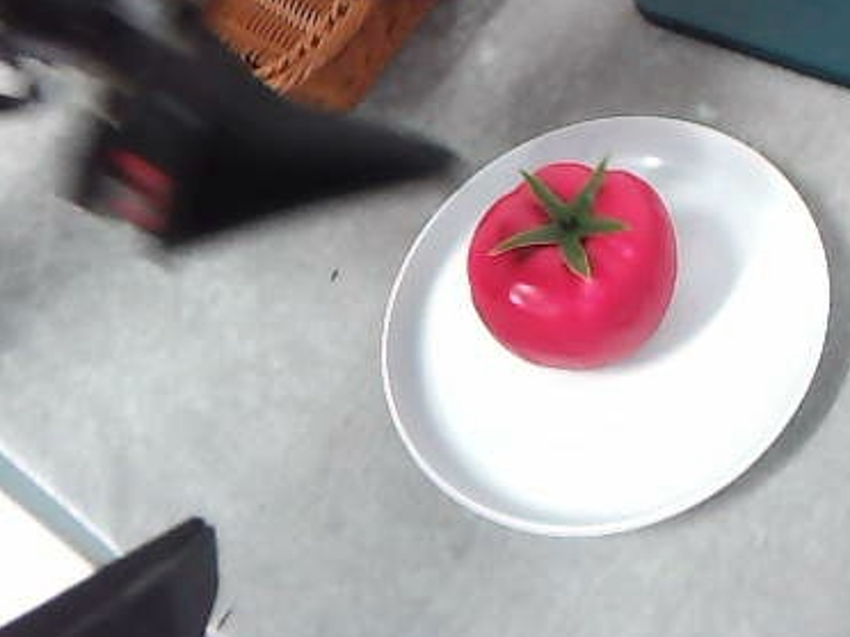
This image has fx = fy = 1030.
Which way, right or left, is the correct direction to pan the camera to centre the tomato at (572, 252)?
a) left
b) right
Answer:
b) right
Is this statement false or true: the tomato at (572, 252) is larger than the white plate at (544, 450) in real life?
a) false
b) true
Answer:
a) false
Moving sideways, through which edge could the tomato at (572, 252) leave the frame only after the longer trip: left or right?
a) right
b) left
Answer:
b) left
